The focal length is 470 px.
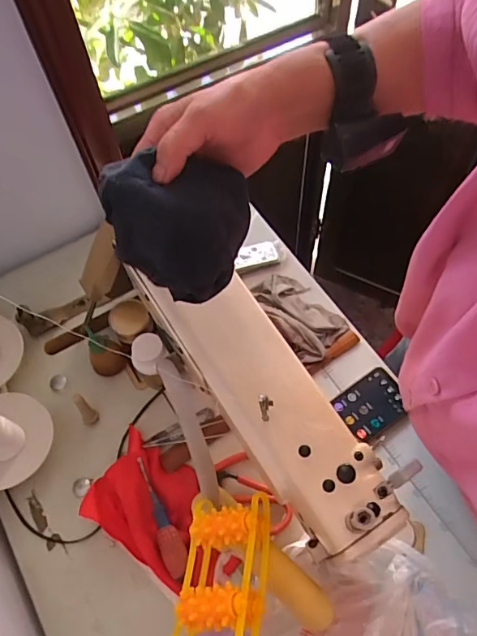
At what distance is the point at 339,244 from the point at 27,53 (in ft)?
3.206

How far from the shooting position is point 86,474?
24.07 inches

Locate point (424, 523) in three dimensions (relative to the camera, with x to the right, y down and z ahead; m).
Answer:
(0.227, 0.251, 0.548)

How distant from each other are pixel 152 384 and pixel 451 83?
19.15 inches

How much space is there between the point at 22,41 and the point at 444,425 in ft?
2.010

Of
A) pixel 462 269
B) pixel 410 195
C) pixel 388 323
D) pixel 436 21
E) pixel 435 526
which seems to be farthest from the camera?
pixel 388 323

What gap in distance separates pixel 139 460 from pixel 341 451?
0.977 ft

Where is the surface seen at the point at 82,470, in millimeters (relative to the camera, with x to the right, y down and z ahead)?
(-203, 200, 614)

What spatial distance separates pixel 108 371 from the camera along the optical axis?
656 millimetres

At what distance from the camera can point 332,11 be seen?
0.928 metres

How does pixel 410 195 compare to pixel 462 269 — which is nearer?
pixel 462 269

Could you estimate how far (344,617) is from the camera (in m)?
0.426

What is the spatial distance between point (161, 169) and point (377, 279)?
121.2cm

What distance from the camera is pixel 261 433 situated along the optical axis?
16.54 inches

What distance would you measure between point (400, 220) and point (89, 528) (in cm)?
111.9

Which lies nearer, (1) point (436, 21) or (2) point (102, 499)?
(1) point (436, 21)

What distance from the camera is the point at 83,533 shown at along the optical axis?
1.865ft

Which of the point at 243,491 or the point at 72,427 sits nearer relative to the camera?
the point at 243,491

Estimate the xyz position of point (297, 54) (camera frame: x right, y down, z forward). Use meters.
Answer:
(0.046, -0.203, 0.378)

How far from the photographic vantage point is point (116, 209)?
351mm

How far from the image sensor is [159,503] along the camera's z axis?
560mm

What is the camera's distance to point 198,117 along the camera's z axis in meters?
0.342

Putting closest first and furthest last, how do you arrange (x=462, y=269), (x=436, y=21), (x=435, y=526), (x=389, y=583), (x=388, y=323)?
(x=462, y=269) < (x=436, y=21) < (x=389, y=583) < (x=435, y=526) < (x=388, y=323)
